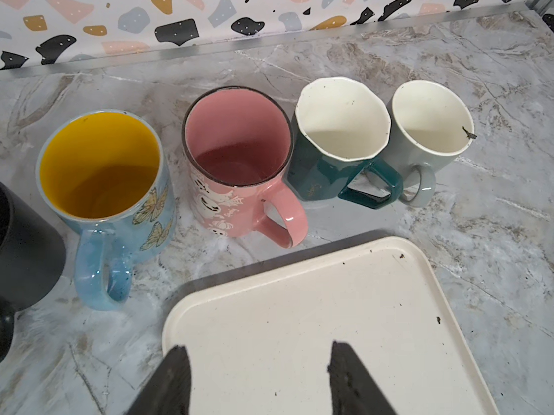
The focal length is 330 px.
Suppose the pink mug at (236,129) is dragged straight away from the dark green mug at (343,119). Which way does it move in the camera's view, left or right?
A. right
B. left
B.
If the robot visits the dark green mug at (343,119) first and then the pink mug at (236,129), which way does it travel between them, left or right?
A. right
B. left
B.
